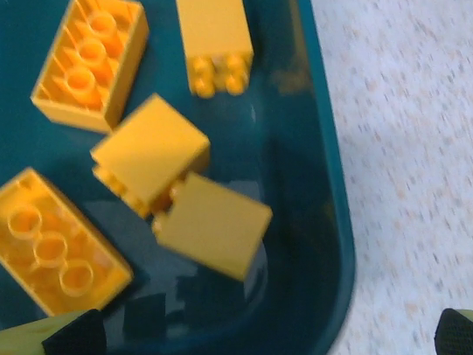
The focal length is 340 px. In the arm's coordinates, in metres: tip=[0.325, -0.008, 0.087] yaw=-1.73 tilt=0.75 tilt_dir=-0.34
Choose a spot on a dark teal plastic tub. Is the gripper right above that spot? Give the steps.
Dark teal plastic tub: at (197, 339)
Going straight down, the gripper lands at: (245, 316)
Error right in the image ≈ -0.023 m
Error up in the image ≈ -0.010 m
Image right, in the arm's axes = (cos(yaw), sin(yaw)) = (cos(-1.73), sin(-1.73)) = (-0.159, -0.987)
Image up, in the arm's axes = (-sin(yaw), cos(yaw)) = (0.987, -0.159)
Move = error right × image right + error up × image up = -0.023 × (-0.159, -0.987) + (-0.010) × (0.987, -0.159) = (-0.006, 0.024) m
New position = tip + move = (0.325, -0.008) + (-0.006, 0.024) = (0.319, 0.016) m
Distance to move = √((-0.006)² + 0.024²) = 0.025 m
Lined up (within 0.02 m)? 0.025 ≥ 0.02, so no
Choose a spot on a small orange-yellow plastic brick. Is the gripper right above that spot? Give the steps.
Small orange-yellow plastic brick: at (214, 27)
Going straight down, the gripper lands at: (245, 316)
Error right in the image ≈ -0.020 m
Error up in the image ≈ 0.131 m
Image right, in the arm's axes = (cos(yaw), sin(yaw)) = (cos(-1.73), sin(-1.73)) = (-0.159, -0.987)
Image up, in the arm's axes = (-sin(yaw), cos(yaw)) = (0.987, -0.159)
Move = error right × image right + error up × image up = -0.020 × (-0.159, -0.987) + 0.131 × (0.987, -0.159) = (0.132, -0.001) m
New position = tip + move = (0.325, -0.008) + (0.132, -0.001) = (0.457, -0.009) m
Distance to move = √(0.132² + (-0.001)²) = 0.132 m
Lined up (within 0.02 m)? 0.132 ≥ 0.02, so no
